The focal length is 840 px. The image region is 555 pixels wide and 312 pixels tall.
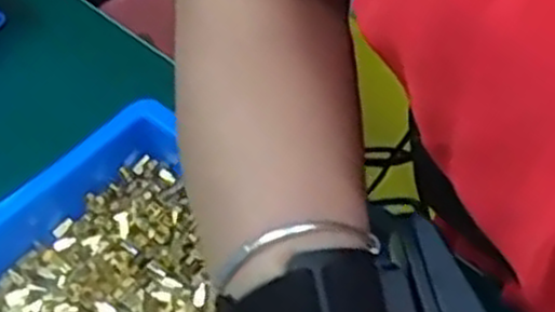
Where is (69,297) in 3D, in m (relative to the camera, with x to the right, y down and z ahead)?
(-0.103, 0.070, 0.417)

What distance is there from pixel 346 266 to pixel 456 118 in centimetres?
8.4

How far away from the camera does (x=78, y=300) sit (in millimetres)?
419

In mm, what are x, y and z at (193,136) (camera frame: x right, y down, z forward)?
(-32, -7, 316)

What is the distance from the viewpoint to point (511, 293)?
378mm

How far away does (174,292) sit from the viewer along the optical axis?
41.2cm

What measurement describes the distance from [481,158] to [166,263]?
247 mm

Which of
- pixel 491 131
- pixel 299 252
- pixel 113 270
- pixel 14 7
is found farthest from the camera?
pixel 14 7

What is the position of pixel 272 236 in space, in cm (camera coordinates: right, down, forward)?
(-0.2, 2.7, 28.0)

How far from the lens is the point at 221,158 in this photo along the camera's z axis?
305mm

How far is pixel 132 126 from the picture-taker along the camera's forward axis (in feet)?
1.51

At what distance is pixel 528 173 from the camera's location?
19.8 centimetres

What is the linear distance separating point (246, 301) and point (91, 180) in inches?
8.06

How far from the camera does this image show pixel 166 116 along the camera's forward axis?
1.530ft

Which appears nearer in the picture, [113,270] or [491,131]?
[491,131]

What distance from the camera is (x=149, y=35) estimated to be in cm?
120.8

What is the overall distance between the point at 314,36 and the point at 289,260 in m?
0.08

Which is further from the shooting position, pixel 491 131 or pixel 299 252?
pixel 299 252

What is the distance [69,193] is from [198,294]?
0.322ft

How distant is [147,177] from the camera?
1.528 feet

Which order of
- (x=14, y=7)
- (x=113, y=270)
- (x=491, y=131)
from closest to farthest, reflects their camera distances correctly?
(x=491, y=131) < (x=113, y=270) < (x=14, y=7)

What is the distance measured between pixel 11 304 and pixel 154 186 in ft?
0.32

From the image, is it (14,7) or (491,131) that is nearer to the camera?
(491,131)
